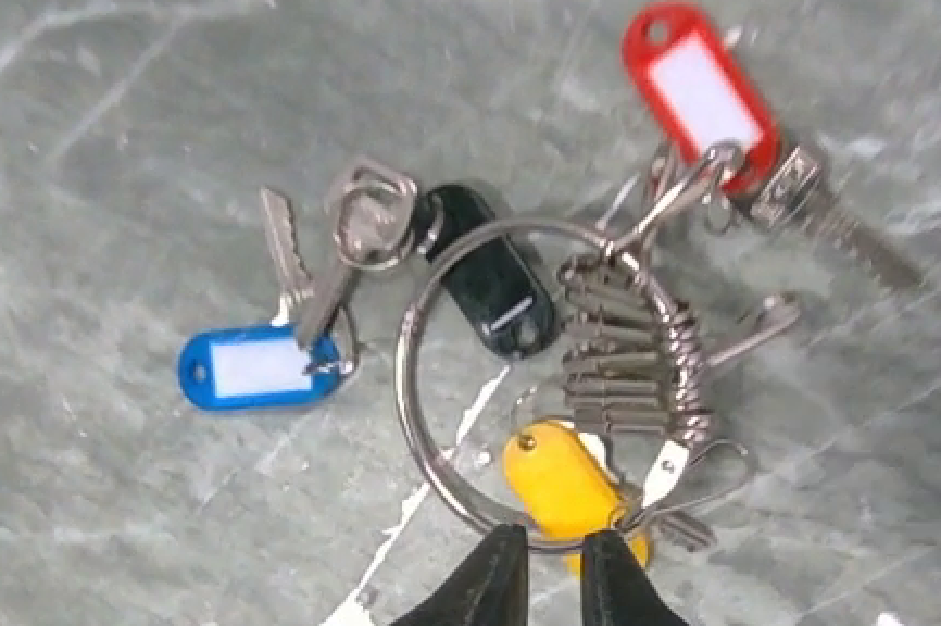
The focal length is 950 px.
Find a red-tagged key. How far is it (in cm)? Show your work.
Position in the image: (694, 85)
Opposite edges: (644, 8), (758, 183)
Span in pixels = sqrt((758 - 644)**2 + (183 - 8)**2) = 209 px
Actual span ~ 5.0 cm
Distance = focal length * actual span / span in pixels = 950 * 5.0 / 209 = 22.7 cm
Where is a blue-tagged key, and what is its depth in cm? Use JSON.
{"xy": [246, 366], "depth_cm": 25.5}
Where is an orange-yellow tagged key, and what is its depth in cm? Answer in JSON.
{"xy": [559, 481], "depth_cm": 24.4}
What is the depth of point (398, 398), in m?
0.252
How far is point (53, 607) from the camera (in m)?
0.288
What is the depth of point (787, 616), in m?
0.240
